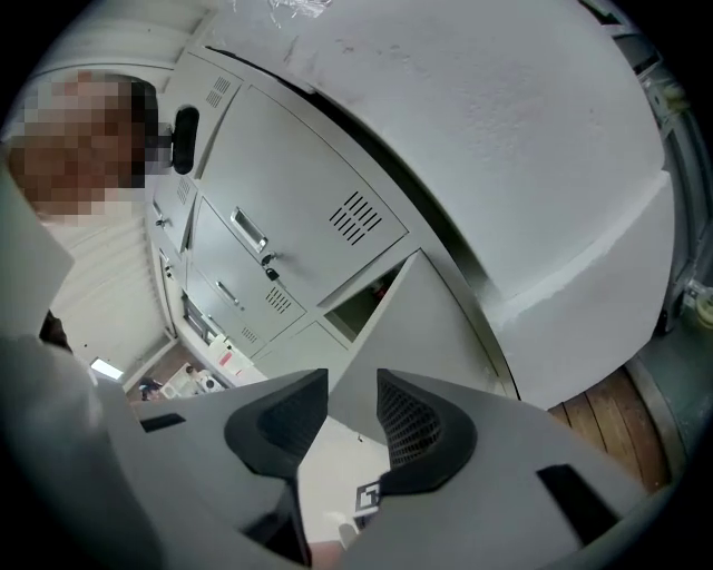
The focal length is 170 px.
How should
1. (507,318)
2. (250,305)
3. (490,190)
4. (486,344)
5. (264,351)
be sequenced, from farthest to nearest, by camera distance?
(264,351)
(250,305)
(486,344)
(507,318)
(490,190)

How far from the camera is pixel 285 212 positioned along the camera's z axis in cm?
27.8

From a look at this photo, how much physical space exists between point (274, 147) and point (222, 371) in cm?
334.4

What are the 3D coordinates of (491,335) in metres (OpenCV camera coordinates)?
(0.276, 0.105, 0.282)

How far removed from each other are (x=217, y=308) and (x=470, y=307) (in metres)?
0.79

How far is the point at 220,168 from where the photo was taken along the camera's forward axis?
26.4 cm

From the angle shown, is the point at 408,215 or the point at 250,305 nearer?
the point at 408,215

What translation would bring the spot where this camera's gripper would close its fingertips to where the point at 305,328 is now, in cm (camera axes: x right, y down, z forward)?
(-12.7, 6.7, 32.3)

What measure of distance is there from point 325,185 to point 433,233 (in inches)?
7.22

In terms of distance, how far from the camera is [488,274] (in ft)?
0.68

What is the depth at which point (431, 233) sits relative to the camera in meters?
0.24

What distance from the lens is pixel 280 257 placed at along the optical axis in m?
0.33

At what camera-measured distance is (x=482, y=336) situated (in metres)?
0.29

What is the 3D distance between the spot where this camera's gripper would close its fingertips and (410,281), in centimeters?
15.0

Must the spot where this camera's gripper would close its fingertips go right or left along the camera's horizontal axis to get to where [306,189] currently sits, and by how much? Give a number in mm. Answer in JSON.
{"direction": "left", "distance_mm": 75}

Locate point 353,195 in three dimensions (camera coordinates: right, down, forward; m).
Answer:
(-0.004, -0.136, 0.241)

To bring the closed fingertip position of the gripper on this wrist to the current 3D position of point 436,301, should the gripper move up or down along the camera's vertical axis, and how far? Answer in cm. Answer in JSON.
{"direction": "up", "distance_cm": 2.7}

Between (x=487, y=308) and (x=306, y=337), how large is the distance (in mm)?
424

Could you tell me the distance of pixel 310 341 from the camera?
1.477 feet

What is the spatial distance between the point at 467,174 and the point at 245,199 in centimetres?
37.8

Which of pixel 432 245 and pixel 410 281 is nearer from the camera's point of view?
pixel 410 281

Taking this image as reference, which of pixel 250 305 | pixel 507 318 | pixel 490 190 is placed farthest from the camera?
pixel 250 305

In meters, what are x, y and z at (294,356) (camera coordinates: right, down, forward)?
(-0.206, 0.244, 0.520)

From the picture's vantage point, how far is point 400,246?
0.26 meters

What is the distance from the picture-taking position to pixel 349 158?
8.51 inches

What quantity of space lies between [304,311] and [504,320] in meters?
0.40
